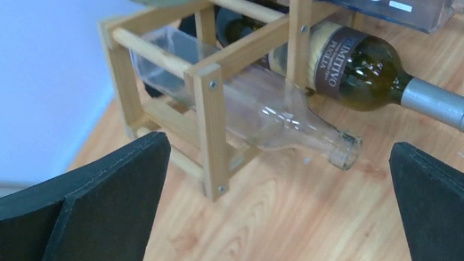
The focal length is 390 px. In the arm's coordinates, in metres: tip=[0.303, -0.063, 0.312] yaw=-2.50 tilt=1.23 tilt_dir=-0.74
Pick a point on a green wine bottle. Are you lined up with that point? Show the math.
Green wine bottle: at (358, 76)
Going straight down, the gripper lands at: (412, 197)
Offset right in the image: about -0.021 m
Offset up in the image: about 0.101 m
Image right, in the arm's axes = (cos(yaw), sin(yaw)) = (cos(-2.50), sin(-2.50)) = (-0.801, -0.598)
Image up, in the arm's axes = (-sin(yaw), cos(yaw)) = (0.598, -0.801)
Move = offset right * image right + offset up * image up = -0.021 * (-0.801, -0.598) + 0.101 * (0.598, -0.801) = (0.077, -0.068) m
Goal = tip + move = (0.303, -0.063) + (0.077, -0.068) = (0.380, -0.131) m
Length of the move = sqrt(0.077^2 + (-0.068)^2) = 0.103 m
Lined up (within 0.02 m)? 0.103 >= 0.02, so no
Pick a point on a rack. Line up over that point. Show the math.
Rack: at (151, 116)
Going straight down, the gripper lands at: (412, 197)
Offset right in the image: about -0.210 m
Offset up in the image: about 0.068 m
Image right, in the arm's axes = (cos(yaw), sin(yaw)) = (cos(-2.50), sin(-2.50)) = (-0.801, -0.598)
Image up, in the arm's axes = (-sin(yaw), cos(yaw)) = (0.598, -0.801)
Move = offset right * image right + offset up * image up = -0.210 * (-0.801, -0.598) + 0.068 * (0.598, -0.801) = (0.209, 0.071) m
Goal = tip + move = (0.303, -0.063) + (0.209, 0.071) = (0.512, 0.008) m
Length of the move = sqrt(0.209^2 + 0.071^2) = 0.221 m
Lined up before the move (within 0.02 m)? 0.221 >= 0.02, so no
